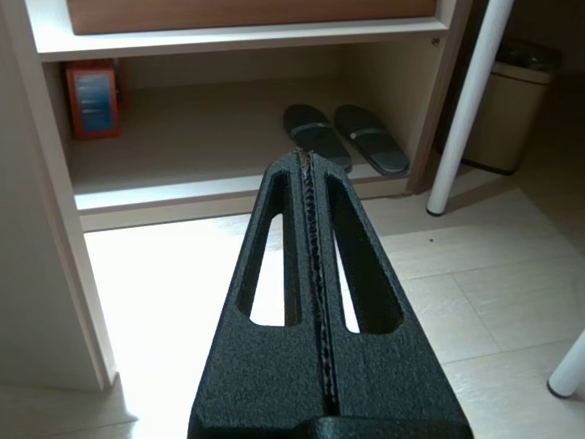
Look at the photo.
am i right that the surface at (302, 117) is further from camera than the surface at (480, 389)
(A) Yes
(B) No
A
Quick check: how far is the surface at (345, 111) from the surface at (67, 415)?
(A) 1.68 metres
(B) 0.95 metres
B
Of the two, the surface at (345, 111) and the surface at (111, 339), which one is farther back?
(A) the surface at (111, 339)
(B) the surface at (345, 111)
B
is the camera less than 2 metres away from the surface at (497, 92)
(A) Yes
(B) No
A
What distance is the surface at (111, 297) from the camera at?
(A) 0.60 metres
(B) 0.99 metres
B
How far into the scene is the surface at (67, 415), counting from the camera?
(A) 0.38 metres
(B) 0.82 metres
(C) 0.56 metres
B
